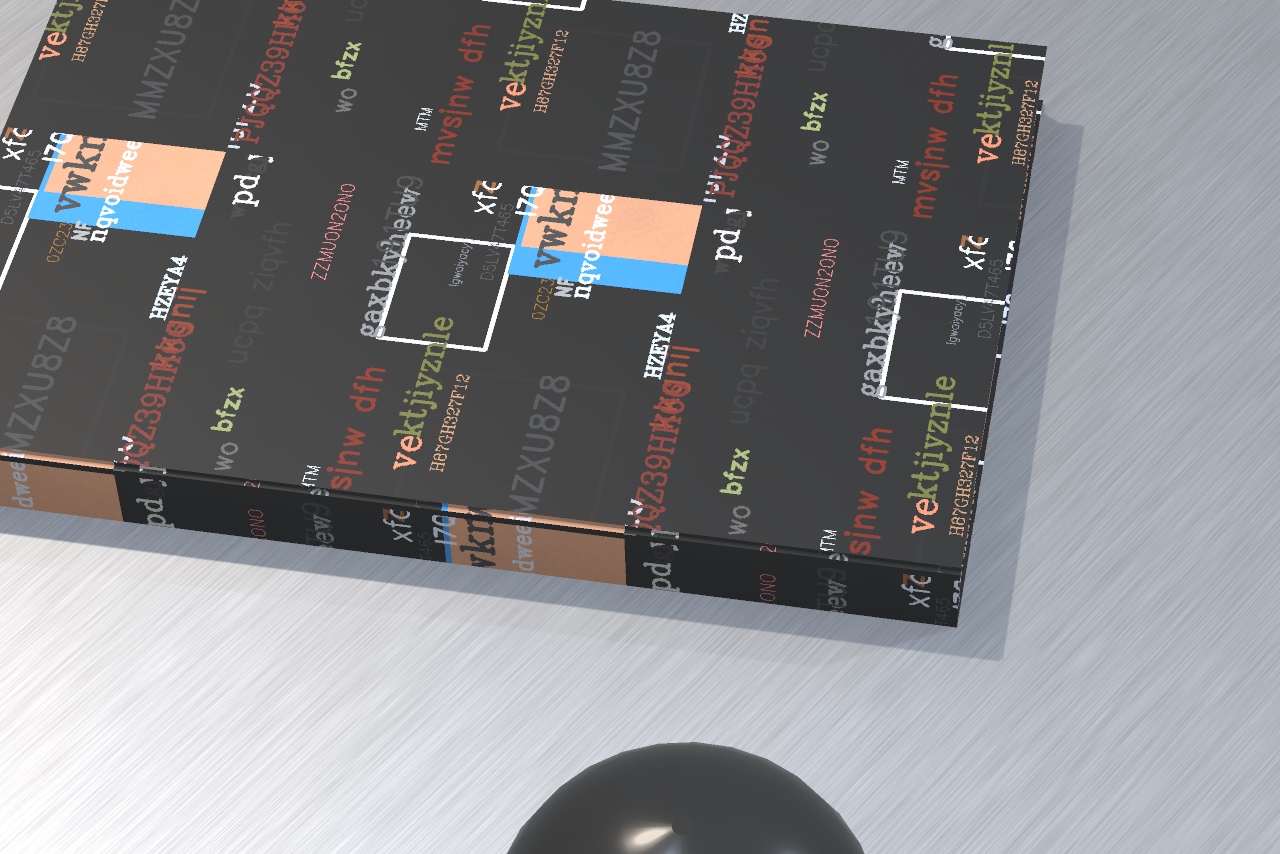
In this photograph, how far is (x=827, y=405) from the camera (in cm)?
73.7

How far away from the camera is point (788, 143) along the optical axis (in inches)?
30.89

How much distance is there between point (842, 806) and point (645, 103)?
0.565ft

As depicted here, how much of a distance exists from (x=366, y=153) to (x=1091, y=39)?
0.162 m

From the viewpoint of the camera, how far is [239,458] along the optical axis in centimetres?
73.2

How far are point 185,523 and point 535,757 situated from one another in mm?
89

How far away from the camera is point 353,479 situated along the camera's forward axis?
0.727m

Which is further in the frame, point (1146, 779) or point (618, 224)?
point (618, 224)

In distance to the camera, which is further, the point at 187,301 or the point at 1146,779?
the point at 187,301

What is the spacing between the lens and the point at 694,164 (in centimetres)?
78.1

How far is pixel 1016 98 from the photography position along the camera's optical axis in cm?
79.2

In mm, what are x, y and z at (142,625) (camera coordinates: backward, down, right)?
(-726, 38, -95)

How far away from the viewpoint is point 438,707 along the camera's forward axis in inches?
28.02

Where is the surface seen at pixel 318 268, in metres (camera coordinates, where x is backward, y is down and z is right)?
(-0.764, -0.032, -0.064)

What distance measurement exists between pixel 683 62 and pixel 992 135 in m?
0.068

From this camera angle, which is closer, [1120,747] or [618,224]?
[1120,747]

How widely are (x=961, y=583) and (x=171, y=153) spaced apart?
0.190 meters

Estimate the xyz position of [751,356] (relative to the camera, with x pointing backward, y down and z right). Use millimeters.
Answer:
(-746, -14, 22)

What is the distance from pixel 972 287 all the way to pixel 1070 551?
0.059m

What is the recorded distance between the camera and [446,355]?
748mm

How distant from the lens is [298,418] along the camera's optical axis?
29.05 inches
